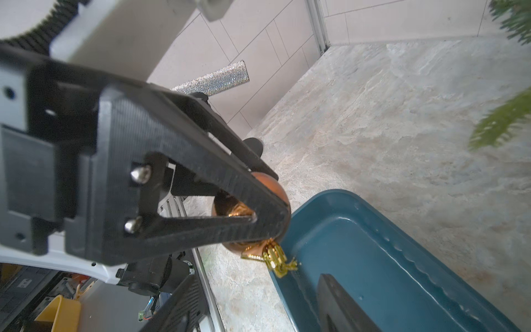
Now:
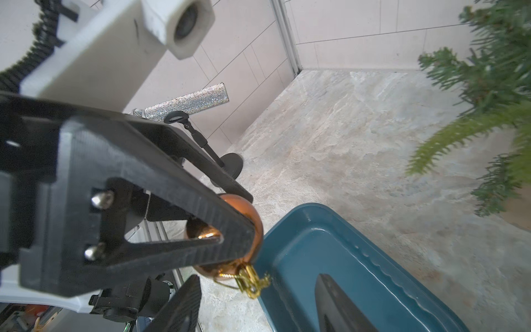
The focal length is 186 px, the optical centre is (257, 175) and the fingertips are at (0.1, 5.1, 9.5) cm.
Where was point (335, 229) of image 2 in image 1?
[362, 218]
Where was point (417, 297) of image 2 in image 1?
[461, 300]
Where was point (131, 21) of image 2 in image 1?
out of view
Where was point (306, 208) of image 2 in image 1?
[330, 194]
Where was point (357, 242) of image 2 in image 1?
[388, 234]
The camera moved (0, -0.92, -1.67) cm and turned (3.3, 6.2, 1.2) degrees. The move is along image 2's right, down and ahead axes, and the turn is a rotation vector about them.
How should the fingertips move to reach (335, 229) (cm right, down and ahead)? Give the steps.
Same point in image 1: (362, 218)
Lens distortion: small
Without the rotation = (362, 218) rotated by (-3.3, -6.2, -1.2) degrees = (339, 225)
Shift in x = 339 − 335 = 4 px, too small to triangulate
Depth by eye ≈ 32.3 cm
Right of the camera ≈ 13.6 cm
Down from the camera ≈ 8.7 cm
Offset = (right, down, depth) − fingertips = (13.6, 8.7, 32.3) − (0.1, 5.1, 9.5) = (13.5, 3.6, 22.8) cm
Would closing now pinch that exact spot? no
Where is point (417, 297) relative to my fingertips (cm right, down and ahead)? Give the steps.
Same point in image 1: (461, 300)
Lens distortion: small
Without the rotation = (461, 300) rotated by (-3.3, -6.2, -1.2) degrees = (430, 298)
Shift in x = 430 − 417 = 13 px
Pixels from centre = 430 − 257 = 173 px
Depth = (focal length × move right − pixels from centre × move ahead) ÷ shift = (186 × 0 − 173 × (-1.67)) ÷ 13 = (0 − (-288.91)) ÷ 13 = 288.91 ÷ 13 = 22.2 cm
Right of the camera ≈ 19.3 cm
Down from the camera ≈ 13.6 cm
Offset = (right, down, depth) − fingertips = (19.3, 13.6, 22.2) − (0.1, 5.1, 9.5) = (19.2, 8.5, 12.7) cm
Would closing now pinch that exact spot? no
